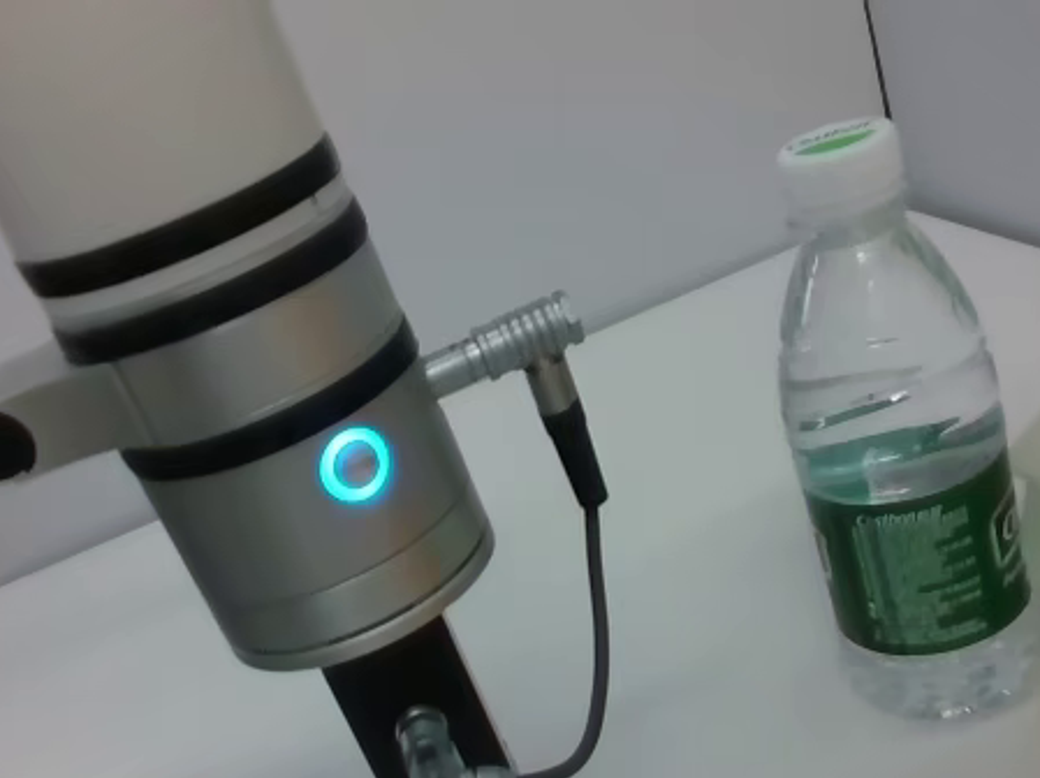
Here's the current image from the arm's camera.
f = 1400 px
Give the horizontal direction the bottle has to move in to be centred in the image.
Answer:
Left.
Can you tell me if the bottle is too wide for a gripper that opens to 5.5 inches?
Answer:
No.
